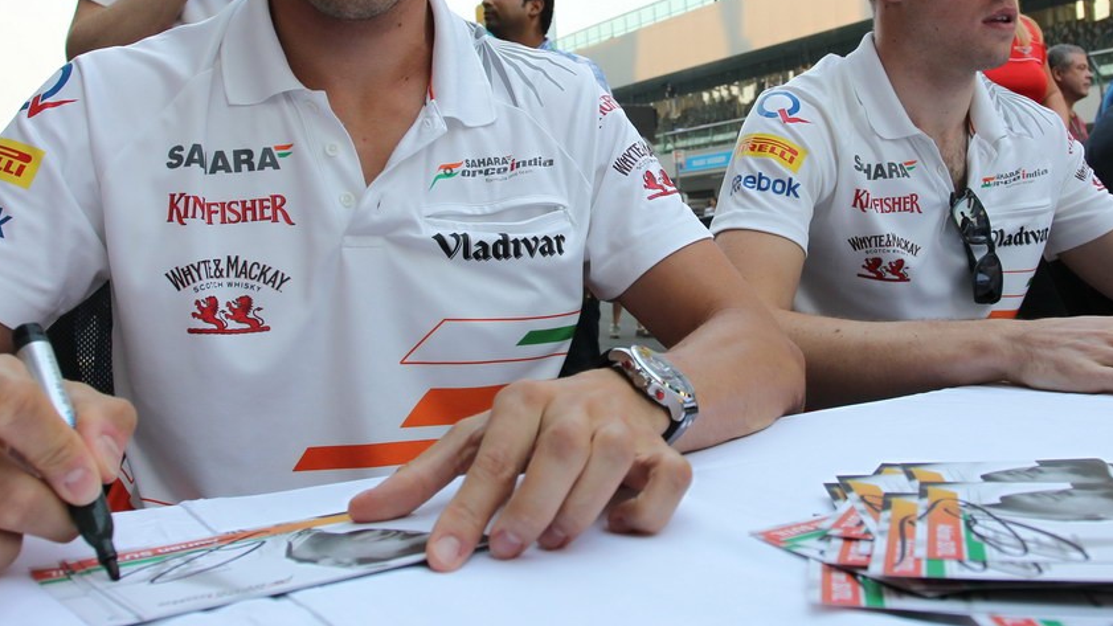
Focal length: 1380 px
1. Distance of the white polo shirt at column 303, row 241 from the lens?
964 mm.
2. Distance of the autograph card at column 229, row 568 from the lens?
609 mm.
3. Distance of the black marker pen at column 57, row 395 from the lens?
614 mm.
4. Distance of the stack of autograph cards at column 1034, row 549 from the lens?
577 mm.
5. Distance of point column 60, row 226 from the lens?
924 mm.
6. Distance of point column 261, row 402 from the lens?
941 mm.
